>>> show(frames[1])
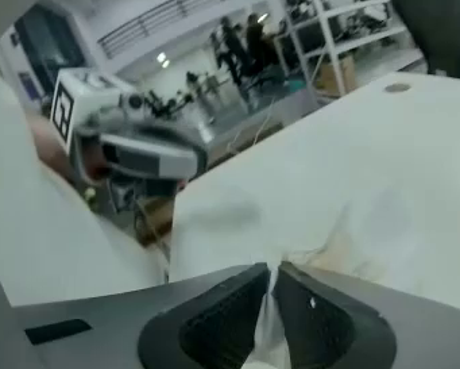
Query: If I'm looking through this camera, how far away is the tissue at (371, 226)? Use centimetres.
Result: 16 cm
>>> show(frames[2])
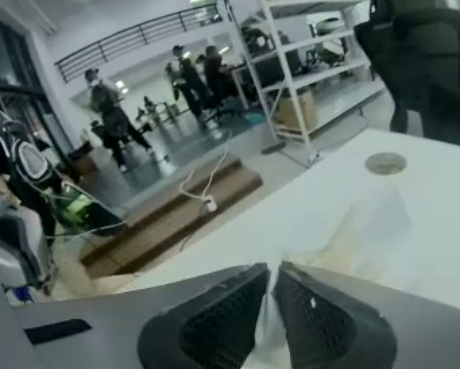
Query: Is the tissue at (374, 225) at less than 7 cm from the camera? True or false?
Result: false
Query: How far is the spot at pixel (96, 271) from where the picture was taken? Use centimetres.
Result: 169 cm
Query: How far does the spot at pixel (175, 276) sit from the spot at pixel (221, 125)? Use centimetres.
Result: 298 cm
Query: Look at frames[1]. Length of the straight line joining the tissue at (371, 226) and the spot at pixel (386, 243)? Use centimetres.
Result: 2 cm
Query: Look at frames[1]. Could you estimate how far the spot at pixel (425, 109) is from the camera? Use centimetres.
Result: 22 cm
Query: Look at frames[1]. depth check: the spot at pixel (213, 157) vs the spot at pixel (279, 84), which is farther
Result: the spot at pixel (279, 84)
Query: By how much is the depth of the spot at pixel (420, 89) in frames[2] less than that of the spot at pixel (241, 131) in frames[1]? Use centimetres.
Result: 189 cm
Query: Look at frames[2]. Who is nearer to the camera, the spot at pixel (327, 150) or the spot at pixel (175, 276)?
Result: the spot at pixel (175, 276)
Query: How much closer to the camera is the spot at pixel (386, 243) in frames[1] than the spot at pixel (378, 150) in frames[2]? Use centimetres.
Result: 11 cm
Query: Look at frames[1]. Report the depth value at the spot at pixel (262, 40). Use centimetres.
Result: 290 cm
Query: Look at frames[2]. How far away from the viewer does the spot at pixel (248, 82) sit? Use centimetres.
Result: 314 cm
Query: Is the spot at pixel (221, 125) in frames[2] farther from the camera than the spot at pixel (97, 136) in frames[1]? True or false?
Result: true
